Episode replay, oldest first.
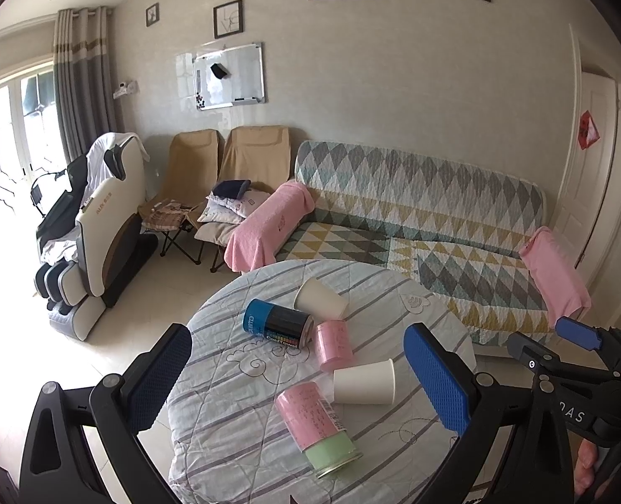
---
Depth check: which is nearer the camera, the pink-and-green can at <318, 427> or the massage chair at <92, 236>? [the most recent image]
pink-and-green can
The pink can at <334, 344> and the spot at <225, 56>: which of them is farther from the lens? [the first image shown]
spot at <225, 56>
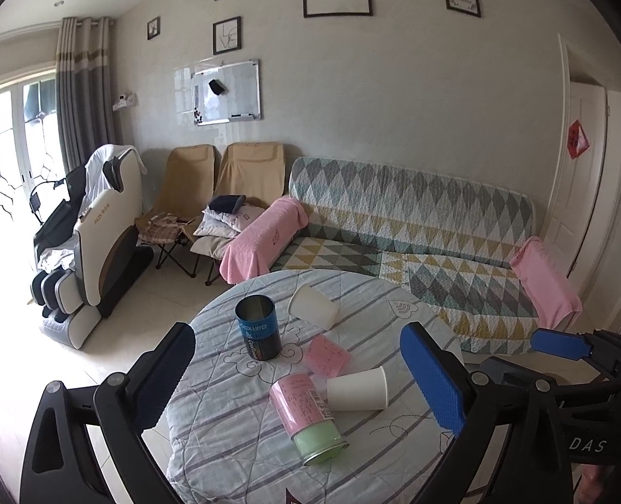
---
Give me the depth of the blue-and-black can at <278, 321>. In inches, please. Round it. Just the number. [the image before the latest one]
16
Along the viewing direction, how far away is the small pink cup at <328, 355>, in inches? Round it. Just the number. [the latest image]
15
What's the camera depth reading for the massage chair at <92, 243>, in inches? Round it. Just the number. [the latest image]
45
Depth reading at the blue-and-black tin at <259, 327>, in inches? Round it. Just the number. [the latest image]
15
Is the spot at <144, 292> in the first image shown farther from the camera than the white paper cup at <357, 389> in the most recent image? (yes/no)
yes
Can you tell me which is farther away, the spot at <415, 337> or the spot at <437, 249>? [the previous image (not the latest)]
spot at <437, 249>
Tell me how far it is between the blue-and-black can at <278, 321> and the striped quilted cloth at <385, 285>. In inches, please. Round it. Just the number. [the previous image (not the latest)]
10
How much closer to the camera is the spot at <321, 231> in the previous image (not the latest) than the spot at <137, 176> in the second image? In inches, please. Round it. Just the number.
9
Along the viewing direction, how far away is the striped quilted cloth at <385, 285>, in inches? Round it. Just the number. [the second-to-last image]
22
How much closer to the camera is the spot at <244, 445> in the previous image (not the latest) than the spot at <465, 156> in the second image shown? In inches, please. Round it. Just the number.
39
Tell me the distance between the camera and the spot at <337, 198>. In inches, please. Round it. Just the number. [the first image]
56
